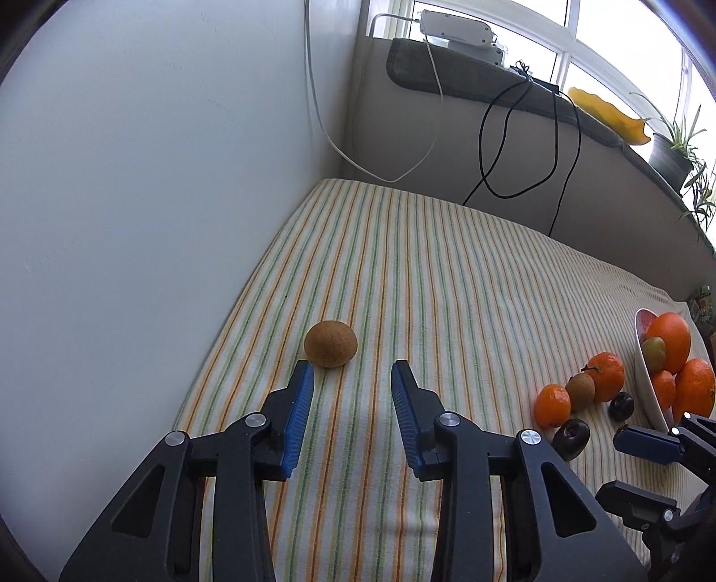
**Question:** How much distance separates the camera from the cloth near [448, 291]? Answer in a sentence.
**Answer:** The z-distance from the camera to the cloth near [448, 291] is 195 mm.

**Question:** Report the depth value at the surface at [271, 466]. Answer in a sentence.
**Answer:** The surface at [271, 466] is at a depth of 65 mm.

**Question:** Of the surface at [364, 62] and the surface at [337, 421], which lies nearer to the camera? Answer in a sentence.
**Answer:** Out of the surface at [364, 62] and the surface at [337, 421], closest to the camera is the surface at [337, 421].

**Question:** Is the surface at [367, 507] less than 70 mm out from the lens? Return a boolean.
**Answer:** false

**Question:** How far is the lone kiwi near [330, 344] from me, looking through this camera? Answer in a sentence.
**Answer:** The distance between the camera and the lone kiwi near [330, 344] comes out to 138 mm.

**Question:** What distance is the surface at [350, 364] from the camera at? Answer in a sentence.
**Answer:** Judging by eye, the surface at [350, 364] is 149 mm from the camera.

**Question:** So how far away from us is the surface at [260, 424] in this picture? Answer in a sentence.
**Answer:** Looking through the camera, the surface at [260, 424] is about 75 mm away.

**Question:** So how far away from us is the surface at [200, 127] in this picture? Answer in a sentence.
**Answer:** From where the picture was taken, the surface at [200, 127] is about 88 mm away.

